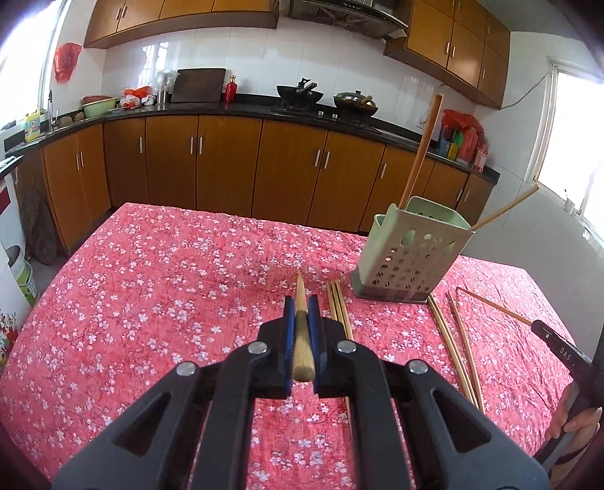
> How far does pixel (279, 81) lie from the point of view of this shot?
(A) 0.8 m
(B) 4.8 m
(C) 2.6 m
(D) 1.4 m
D
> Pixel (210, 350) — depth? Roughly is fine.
0.2 m
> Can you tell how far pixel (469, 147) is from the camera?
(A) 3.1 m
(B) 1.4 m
B
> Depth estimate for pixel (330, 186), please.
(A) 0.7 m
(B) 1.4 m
B
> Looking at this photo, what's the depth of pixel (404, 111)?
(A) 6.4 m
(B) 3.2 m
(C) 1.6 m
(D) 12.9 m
C
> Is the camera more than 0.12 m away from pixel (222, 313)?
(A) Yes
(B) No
A
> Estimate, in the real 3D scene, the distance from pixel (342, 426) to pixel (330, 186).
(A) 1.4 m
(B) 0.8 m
A
